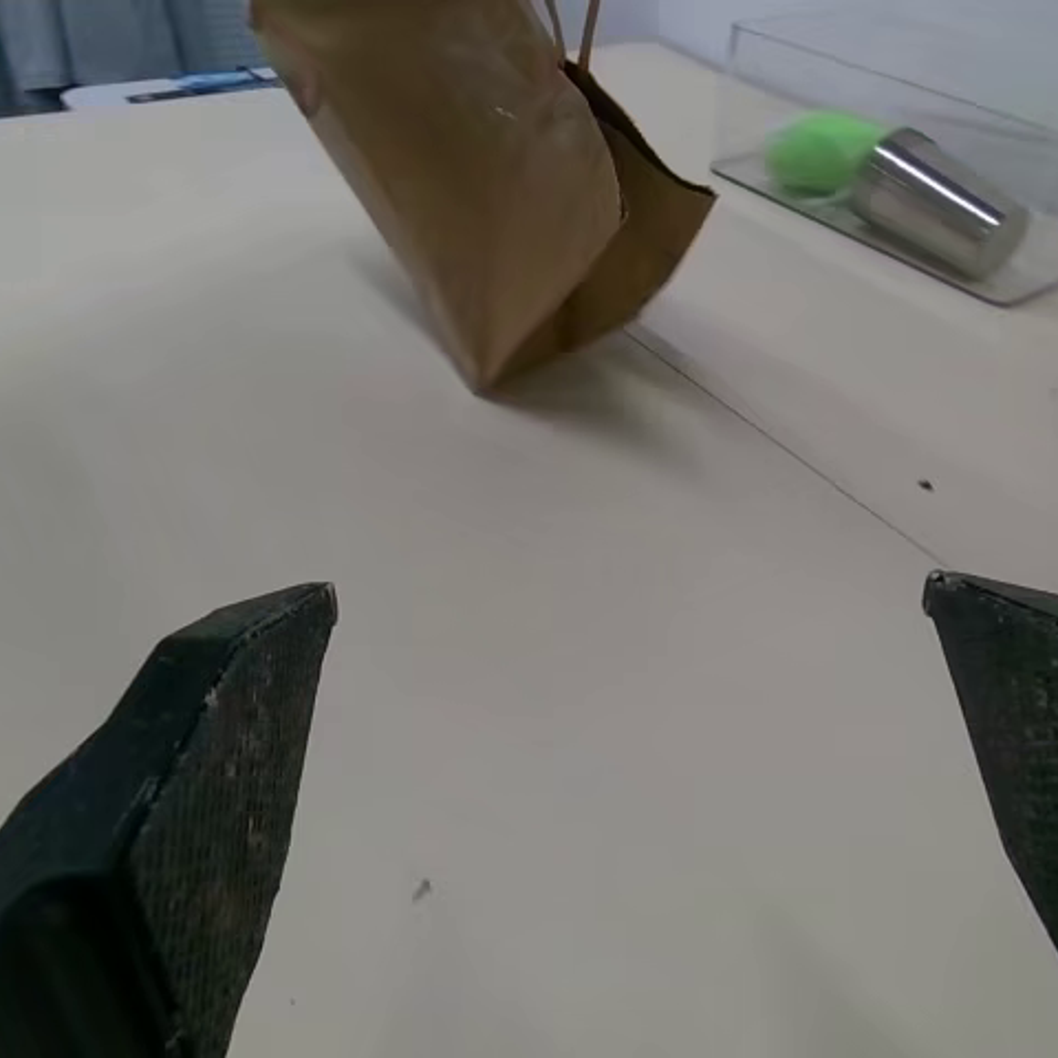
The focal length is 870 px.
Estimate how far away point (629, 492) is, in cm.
33.4
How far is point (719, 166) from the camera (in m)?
0.611
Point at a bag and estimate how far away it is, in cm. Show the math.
Position in the image: (516, 192)
Edge pixels: (366, 206), (587, 73)
Span in the image = √((587 − 366)² + (206 − 73)²) = 258 px
Actual span ≈ 9.6 cm
Depth = focal length × actual span / span in the image = 870 × 9.6 / 258 = 32.4 cm
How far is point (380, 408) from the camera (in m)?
0.364
